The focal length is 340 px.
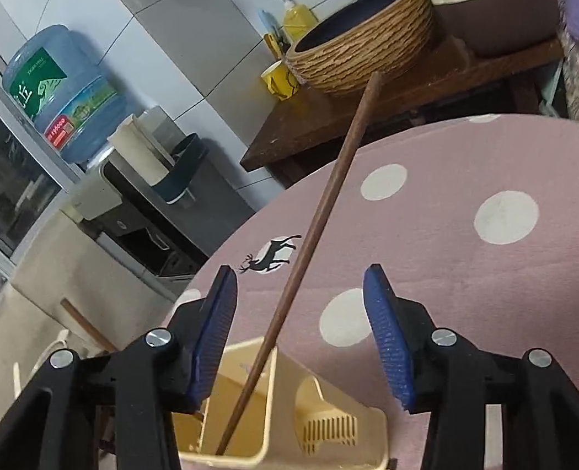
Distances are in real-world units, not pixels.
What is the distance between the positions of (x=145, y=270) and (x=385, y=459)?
1.063 meters

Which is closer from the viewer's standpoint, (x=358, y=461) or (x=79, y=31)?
(x=358, y=461)

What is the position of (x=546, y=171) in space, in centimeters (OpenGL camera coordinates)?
(27.4, 5.7, -28.2)

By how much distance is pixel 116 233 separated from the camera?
96.8 cm

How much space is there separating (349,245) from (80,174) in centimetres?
100.3

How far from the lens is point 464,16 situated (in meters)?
0.403

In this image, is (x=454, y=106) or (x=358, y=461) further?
(x=454, y=106)

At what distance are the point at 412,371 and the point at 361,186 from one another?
0.424 meters

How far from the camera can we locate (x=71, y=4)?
2.098ft

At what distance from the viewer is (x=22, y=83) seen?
0.611 metres

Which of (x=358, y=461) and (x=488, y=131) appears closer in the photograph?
(x=358, y=461)

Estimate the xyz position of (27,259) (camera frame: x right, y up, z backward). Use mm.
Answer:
(-796, -109, -809)

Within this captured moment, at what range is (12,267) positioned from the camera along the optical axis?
0.782 metres

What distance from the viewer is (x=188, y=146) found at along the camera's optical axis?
82.0 cm

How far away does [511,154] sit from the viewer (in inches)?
12.89

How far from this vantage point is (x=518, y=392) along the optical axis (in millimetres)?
62

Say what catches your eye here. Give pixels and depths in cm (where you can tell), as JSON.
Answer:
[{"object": "chopstick", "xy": [314, 238]}, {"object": "holder", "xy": [275, 431], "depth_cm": 14.0}]

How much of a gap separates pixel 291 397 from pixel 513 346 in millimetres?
184
